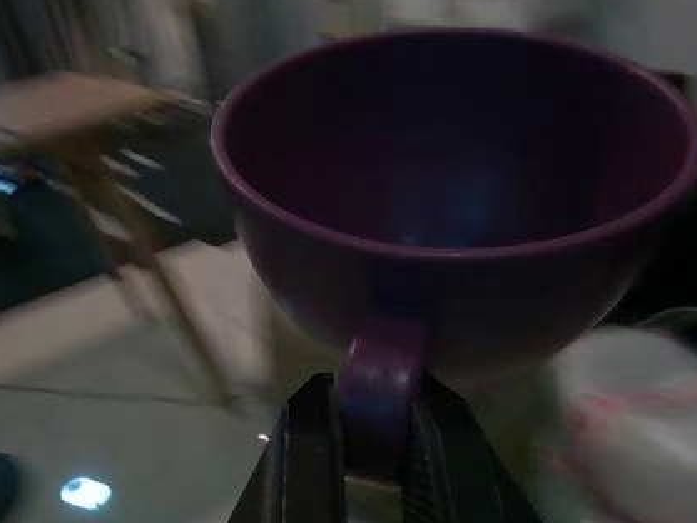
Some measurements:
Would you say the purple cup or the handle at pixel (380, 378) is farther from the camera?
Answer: The purple cup.
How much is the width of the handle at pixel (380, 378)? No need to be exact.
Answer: 11 millimeters.
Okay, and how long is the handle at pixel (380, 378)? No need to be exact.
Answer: 25 millimeters.
